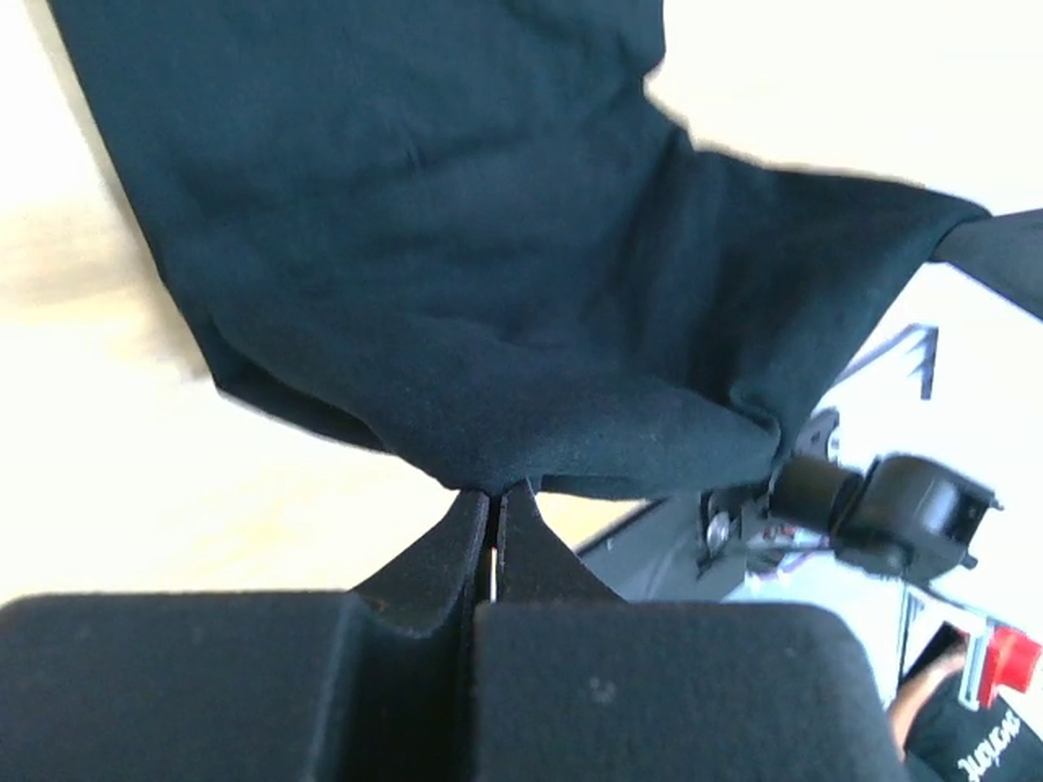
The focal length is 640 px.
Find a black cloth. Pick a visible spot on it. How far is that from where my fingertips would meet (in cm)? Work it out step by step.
Where the fingertips would meet: pixel (498, 479), depth ≈ 14.9 cm
Black cloth: pixel (435, 237), depth ≈ 27.8 cm
Forward = object depth - fingertip depth = 27.8 - 14.9 = 12.9 cm
Right of the fingertips ≈ -3.3 cm
Down from the fingertips ≈ -8.9 cm
Straight-line distance = √(forward² + right² + down²) = √(12.9² + (-3.3)² + (-8.9)²) = 16.0 cm
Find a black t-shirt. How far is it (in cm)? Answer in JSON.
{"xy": [954, 745], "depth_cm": 156.5}
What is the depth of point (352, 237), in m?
0.255
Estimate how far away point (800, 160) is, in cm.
46.4
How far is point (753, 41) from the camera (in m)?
0.399
